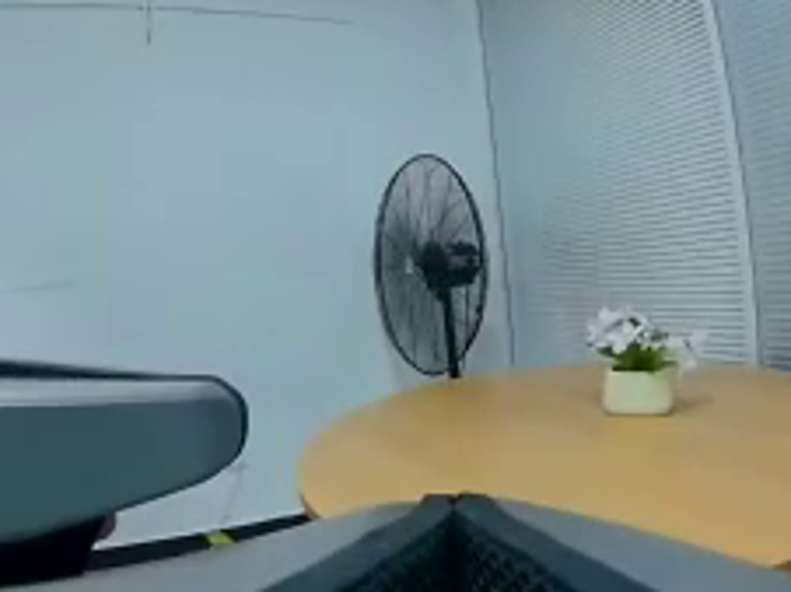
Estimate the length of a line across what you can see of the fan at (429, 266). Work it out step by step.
True size ≈ 39.1 cm
Endpoints: (376, 266), (484, 266)
Size in the image = 484 - 376 = 108 px
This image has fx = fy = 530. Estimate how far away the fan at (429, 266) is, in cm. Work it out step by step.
Depth = focal length × true size / size in the image = 530 × 39.1 / 108 = 191.9 cm
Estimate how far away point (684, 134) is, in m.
1.343
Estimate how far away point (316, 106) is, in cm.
207.7
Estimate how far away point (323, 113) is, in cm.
208.6
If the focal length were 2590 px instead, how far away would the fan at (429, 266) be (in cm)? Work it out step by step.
Depth = focal length × true size / size in the image = 2590 × 39.1 / 108 = 937.7 cm
